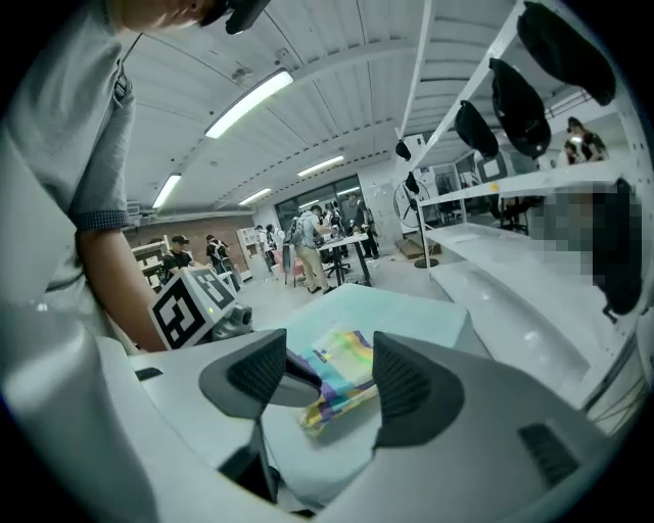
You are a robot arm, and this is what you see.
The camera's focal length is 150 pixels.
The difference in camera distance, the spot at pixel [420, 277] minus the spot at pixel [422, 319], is 5.4 ft.
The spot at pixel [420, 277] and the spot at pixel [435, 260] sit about 2.1 ft from each other.
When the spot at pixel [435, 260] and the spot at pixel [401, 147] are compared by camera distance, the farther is the spot at pixel [435, 260].
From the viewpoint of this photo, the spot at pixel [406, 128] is 4.0 ft away.
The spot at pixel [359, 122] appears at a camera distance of 8.1 ft.
